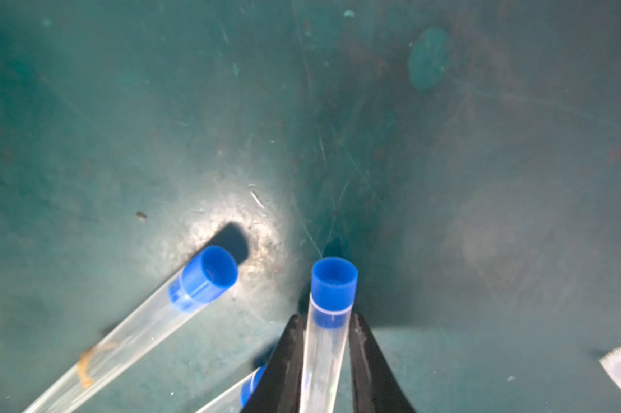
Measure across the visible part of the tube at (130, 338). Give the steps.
True size ≈ 1.6 cm
Endpoints: (119, 324), (144, 354)
Size in pixels = sqrt((144 - 119)^2 + (354 - 324)^2) = 39 px
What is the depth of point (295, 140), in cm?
7.9
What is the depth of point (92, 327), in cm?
10.4
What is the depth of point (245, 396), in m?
0.110
